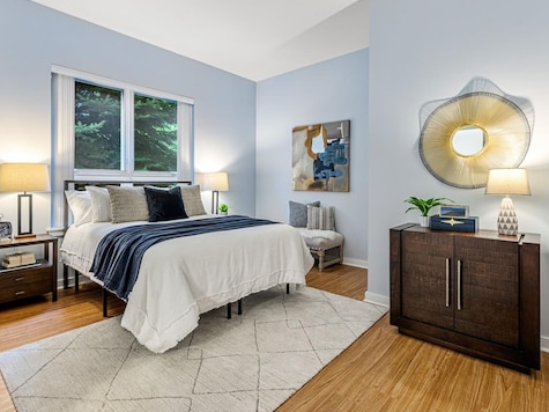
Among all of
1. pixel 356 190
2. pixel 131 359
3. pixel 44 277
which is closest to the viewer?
pixel 131 359

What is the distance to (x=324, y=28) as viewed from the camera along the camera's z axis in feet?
12.4

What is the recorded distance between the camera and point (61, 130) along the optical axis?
145 inches

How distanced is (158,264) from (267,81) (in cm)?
437

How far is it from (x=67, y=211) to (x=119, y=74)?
1.81 m

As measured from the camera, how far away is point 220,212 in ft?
17.4

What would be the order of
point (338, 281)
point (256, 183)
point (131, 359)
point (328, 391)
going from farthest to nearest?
point (256, 183), point (338, 281), point (131, 359), point (328, 391)

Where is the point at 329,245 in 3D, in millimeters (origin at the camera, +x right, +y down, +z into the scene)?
(769, 538, 4362)

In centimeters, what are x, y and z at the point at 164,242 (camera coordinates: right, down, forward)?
(-81, 26, 240)

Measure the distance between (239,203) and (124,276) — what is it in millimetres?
3319

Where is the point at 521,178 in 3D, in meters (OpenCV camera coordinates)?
(1.67, -0.19, 2.09)

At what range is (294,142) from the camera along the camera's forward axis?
521cm

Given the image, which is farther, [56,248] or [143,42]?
[143,42]

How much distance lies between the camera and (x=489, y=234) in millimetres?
2247

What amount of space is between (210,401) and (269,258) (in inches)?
52.2

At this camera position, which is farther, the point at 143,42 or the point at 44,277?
the point at 143,42

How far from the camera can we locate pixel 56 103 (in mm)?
3625

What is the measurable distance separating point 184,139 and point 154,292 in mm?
3202

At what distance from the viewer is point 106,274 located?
264 centimetres

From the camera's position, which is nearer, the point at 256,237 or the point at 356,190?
the point at 256,237

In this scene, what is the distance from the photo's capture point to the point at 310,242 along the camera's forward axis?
4.35 m

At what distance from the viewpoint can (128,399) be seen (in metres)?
1.82

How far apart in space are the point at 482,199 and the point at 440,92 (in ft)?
3.21
